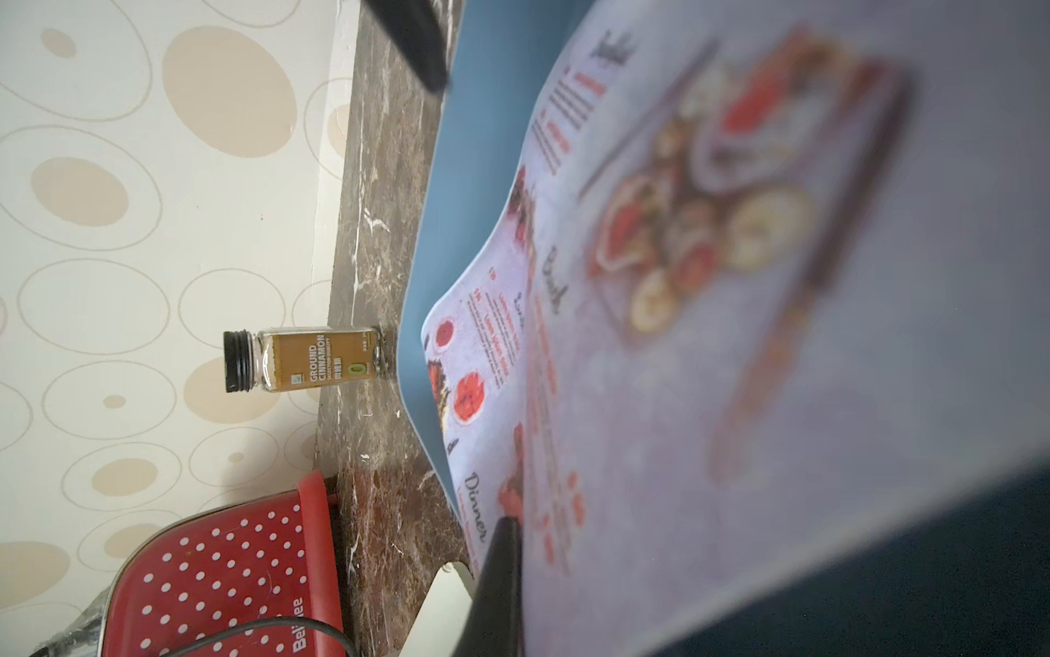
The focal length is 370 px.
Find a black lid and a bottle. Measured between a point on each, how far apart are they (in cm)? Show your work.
Black lid: pixel (235, 338), depth ≈ 26.0 cm
Bottle: pixel (279, 359), depth ≈ 27.0 cm
Difference across the image ≈ 2.9 cm
Depth difference = 27.0 − 26.0 = 1.0 cm
Distance = √(difference across the image² + depth difference²) = √(2.9² + 1.0²) = 3.1 cm
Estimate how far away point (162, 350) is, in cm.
42.9
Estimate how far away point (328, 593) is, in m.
0.39
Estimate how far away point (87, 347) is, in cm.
39.0
